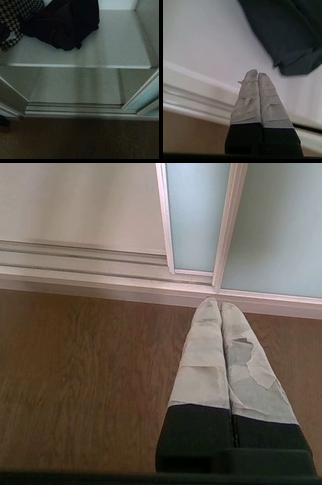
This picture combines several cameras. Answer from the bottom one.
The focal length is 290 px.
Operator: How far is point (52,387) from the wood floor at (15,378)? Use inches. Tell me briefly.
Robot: 3.5 inches
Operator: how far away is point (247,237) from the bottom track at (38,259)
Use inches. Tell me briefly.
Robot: ~19.5 inches
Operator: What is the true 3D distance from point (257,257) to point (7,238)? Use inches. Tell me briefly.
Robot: Somewhere around 23.4 inches.
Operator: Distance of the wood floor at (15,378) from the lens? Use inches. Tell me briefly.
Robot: 27.1 inches or so.
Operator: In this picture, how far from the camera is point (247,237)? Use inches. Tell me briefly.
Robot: About 18.0 inches from the camera.
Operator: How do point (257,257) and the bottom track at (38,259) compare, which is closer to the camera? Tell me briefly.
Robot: Going with point (257,257).
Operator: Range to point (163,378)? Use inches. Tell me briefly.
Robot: The camera is 26.1 inches from point (163,378).
